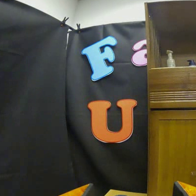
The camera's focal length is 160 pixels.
**Question:** Give the 3D distance separating pixel column 69, row 151 and pixel column 165, row 96. Tell me briefly.
**Answer:** My estimate is 86.2 cm.

**Question:** Distance of pixel column 165, row 96 from the lens? Tell me briefly.
**Answer:** The camera is 39.8 cm from pixel column 165, row 96.

**Question:** is pixel column 127, row 52 closer than 200 cm to the camera
(Y/N)
**Answer:** Y.

**Question:** depth of pixel column 144, row 70
Tell me briefly.
**Answer:** Close to 89.3 cm.

**Question:** How far back from the lens is pixel column 69, row 151? Tell me briefly.
**Answer:** The camera is 103.5 cm from pixel column 69, row 151.

**Question:** Who's closer to the camera, pixel column 107, row 16 or pixel column 28, row 101? Tell me briefly.
**Answer:** I'd say pixel column 28, row 101.

